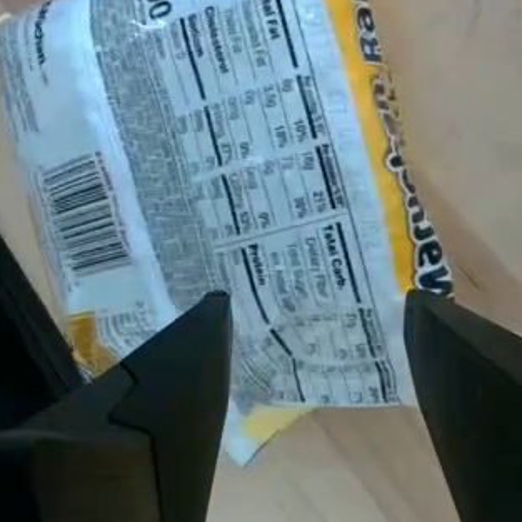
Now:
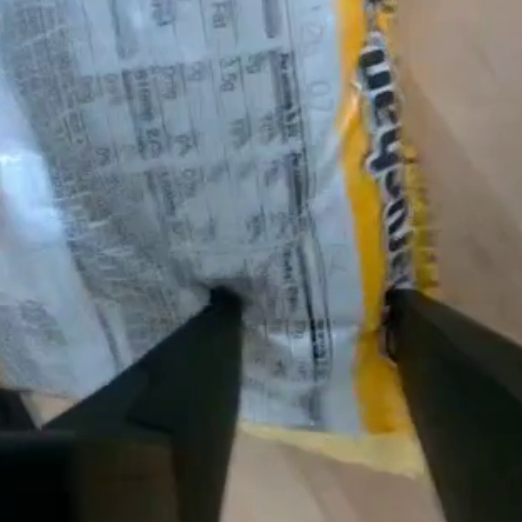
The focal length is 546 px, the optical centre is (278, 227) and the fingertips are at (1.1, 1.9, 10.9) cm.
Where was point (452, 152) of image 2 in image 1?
[441, 205]
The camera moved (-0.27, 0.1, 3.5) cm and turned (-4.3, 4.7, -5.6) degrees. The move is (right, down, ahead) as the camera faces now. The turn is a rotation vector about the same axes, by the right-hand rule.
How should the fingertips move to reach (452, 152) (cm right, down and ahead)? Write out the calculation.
In image 1: (441, 205)
Lens distortion: small
Corrected for the turn = (441, 205) rotated by (4.3, -4.7, 5.6) degrees = (397, 178)
Disparity in x = 397 - 452 = -55 px
Pixels from centre = 397 - 278 = 119 px
Depth = (focal length * move right - pixels from centre * move ahead) / disparity = (546 * (-0.27) - 119 * 3.5) / (-55) = (-147.42 - 416.5) / (-55) = -563.92 / (-55) = 10.3 cm
Right of the camera = (x - centre x) * depth / focal length = (452 - 278) * 10.3 / 546 = 3.3 cm
Down from the camera = (y - centre y) * depth / focal length = (152 - 227) * 10.3 / 546 = -1.4 cm
From the fingertips = (right, down, depth) - fingertips = (3.3, -1.4, 10.3) - (1.1, 1.9, 10.9) = (2.2, -3.3, -0.6) cm
Between the fingers? no
